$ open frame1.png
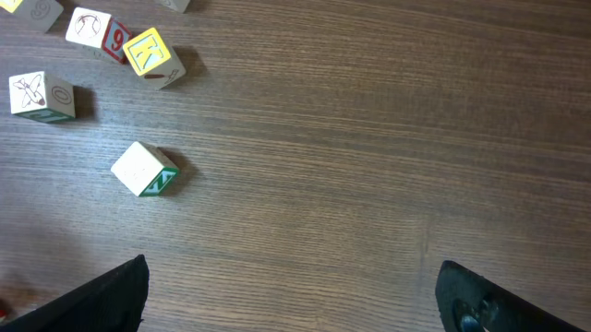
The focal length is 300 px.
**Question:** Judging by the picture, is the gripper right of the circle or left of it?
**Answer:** right

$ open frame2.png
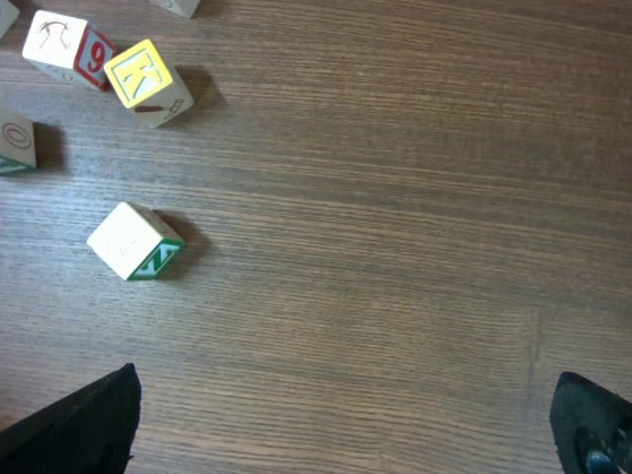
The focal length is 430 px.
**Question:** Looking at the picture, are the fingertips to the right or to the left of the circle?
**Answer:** right

